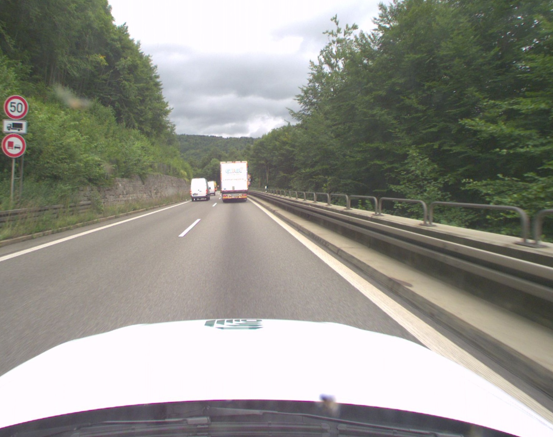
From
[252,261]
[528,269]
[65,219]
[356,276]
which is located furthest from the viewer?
[65,219]

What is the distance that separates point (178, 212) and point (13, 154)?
12.0 m

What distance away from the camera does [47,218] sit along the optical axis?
10878 mm

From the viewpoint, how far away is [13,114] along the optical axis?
9.76 meters

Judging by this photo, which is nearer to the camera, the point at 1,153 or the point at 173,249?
the point at 173,249

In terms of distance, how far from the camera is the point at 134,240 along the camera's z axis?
988cm

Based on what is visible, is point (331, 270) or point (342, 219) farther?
point (342, 219)

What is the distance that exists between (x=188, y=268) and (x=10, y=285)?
2.91 meters

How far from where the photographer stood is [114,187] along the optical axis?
68.9 ft

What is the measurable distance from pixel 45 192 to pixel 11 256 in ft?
20.4

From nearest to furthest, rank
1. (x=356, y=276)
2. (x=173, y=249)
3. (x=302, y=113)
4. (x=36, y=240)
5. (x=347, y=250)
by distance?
(x=356, y=276) → (x=347, y=250) → (x=173, y=249) → (x=36, y=240) → (x=302, y=113)

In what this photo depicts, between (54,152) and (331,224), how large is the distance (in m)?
11.4

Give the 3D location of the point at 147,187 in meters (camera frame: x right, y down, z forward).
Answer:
(-11.61, -2.74, 29.95)

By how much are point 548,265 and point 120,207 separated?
1917 centimetres

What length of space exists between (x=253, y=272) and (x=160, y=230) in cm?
691

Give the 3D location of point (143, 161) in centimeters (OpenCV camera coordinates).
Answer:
(-1166, -487, 2899)

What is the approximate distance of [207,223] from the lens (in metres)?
14.9

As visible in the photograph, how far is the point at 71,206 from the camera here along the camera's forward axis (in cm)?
1404

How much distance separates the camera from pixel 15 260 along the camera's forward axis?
7.09 m

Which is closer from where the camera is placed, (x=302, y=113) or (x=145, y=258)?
(x=145, y=258)

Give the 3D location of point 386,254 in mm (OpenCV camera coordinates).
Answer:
(2070, 655, 7272)

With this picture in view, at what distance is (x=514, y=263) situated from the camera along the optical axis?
3990 mm

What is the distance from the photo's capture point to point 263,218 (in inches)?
656
